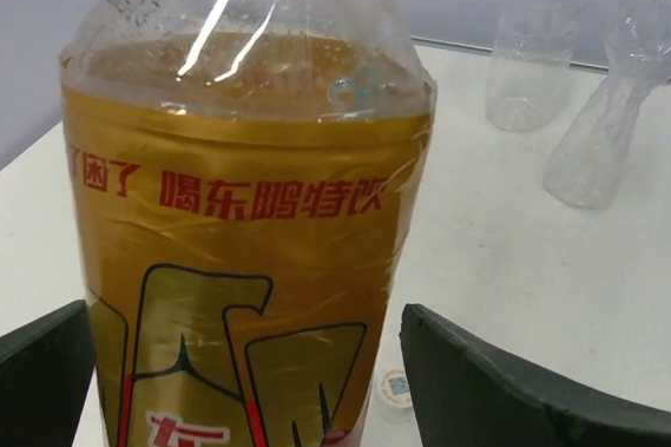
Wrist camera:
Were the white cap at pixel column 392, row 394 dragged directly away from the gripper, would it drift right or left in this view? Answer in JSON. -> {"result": "right"}
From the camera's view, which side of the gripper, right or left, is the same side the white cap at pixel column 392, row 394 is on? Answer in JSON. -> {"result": "right"}
